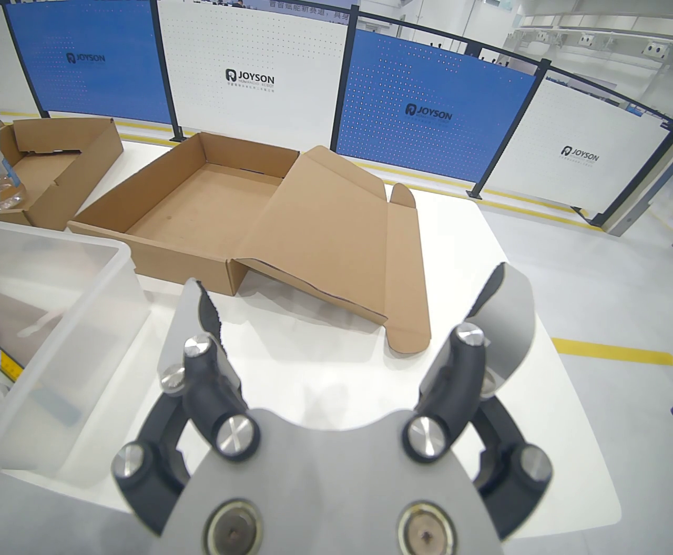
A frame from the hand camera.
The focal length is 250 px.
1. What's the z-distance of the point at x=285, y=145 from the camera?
2370 mm
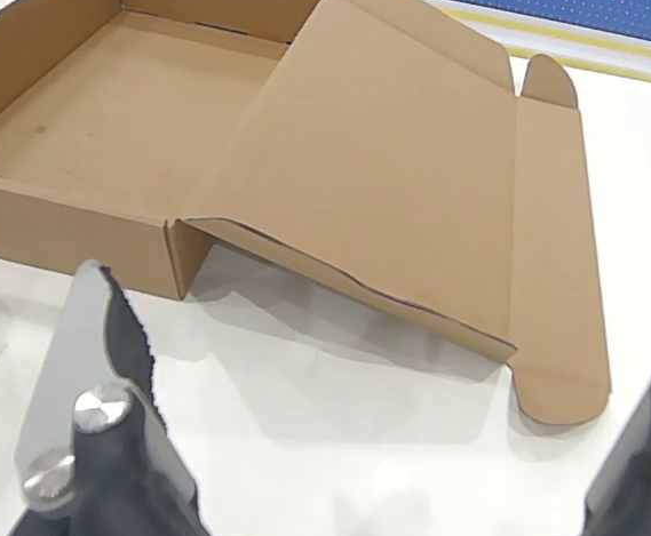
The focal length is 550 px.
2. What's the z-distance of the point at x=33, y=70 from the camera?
467 mm
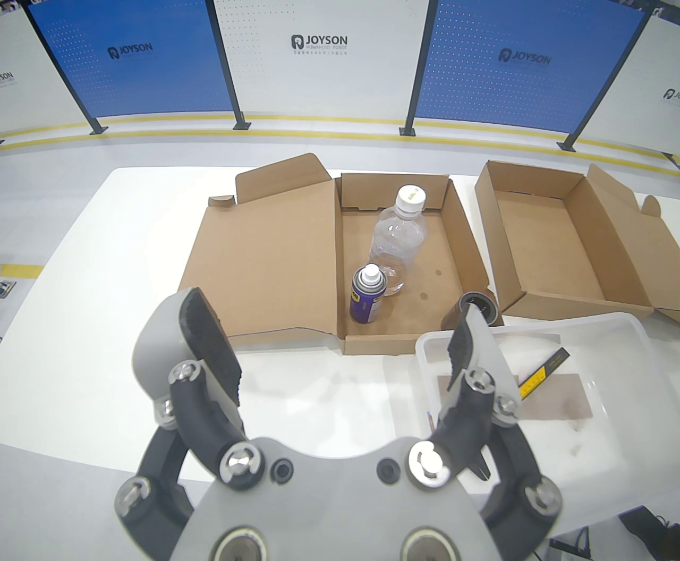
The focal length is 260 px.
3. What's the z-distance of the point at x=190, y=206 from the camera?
530 mm
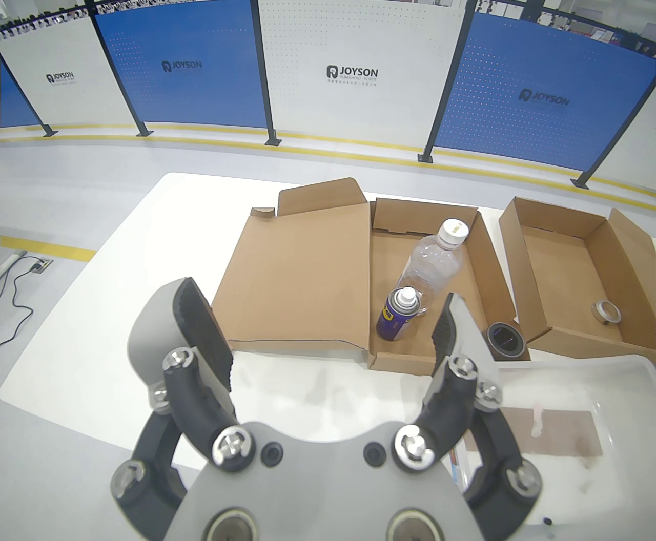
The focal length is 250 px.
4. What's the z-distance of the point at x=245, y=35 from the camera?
1778 mm
